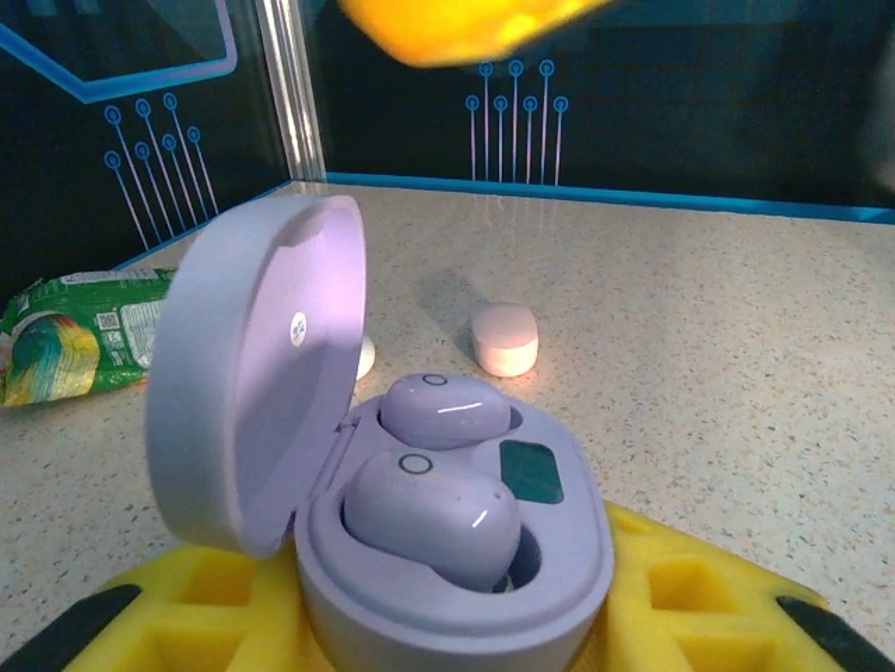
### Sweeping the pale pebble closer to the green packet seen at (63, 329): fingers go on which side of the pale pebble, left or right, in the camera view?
right

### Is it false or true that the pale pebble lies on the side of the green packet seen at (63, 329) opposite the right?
false

